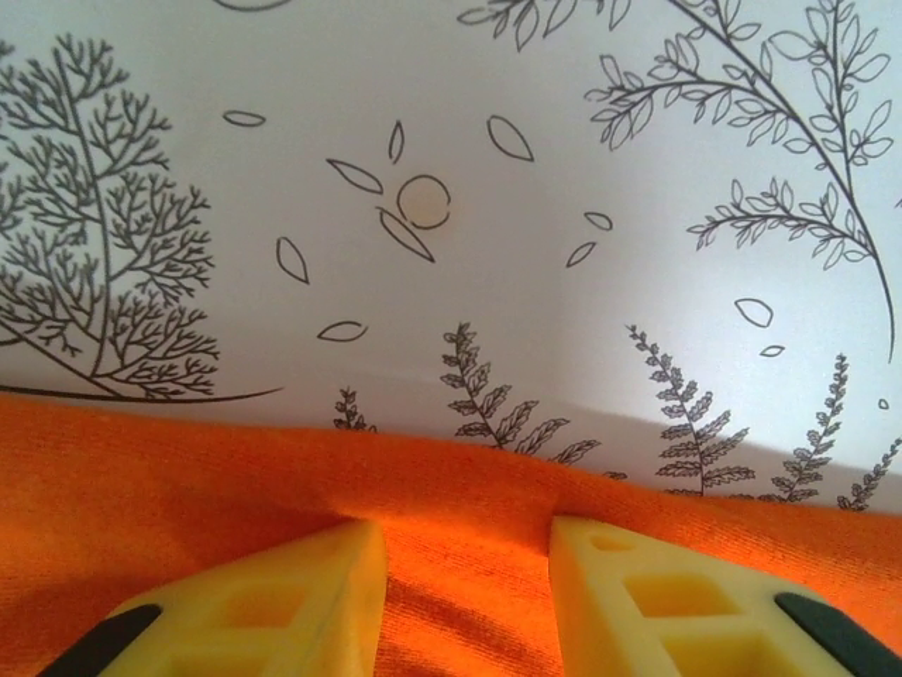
Prompt: For the orange t-shirt @ (169, 494), what's the left/right correction for the gripper?
Response: Around 0.043 m left.

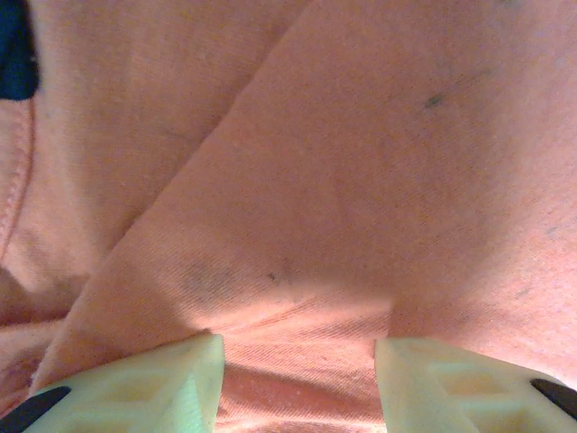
Prompt: For the dark neck label @ (16, 50), what's the left/right correction for the gripper?
Response: Around 0.050 m left.

